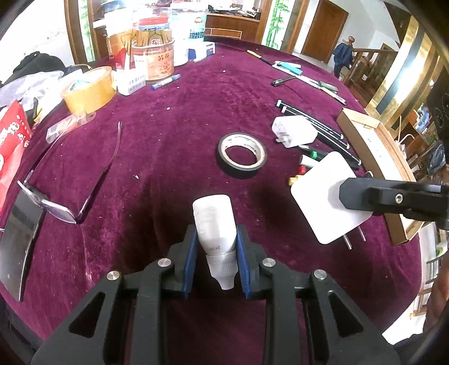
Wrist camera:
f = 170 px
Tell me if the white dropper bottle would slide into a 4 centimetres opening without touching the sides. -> yes
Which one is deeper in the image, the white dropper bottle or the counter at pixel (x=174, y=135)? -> the counter
